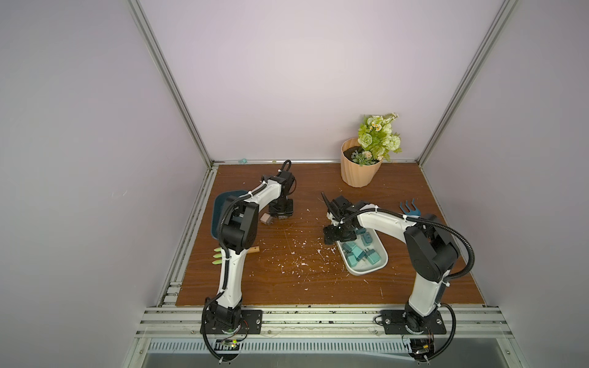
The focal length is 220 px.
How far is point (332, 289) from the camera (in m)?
0.818
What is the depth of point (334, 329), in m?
0.739
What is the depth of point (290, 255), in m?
0.900
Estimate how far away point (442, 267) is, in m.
0.489
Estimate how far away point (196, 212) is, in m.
1.082
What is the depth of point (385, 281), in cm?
83.2
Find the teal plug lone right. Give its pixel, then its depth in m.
(367, 239), 0.891 m
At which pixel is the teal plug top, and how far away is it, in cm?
(352, 260), 84.2 cm
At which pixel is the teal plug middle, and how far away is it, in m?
(358, 253), 0.870 m
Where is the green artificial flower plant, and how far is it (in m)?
(376, 137), 0.943 m
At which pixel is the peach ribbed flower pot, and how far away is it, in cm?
(354, 174), 103.4 cm
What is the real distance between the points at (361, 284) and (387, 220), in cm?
37.5
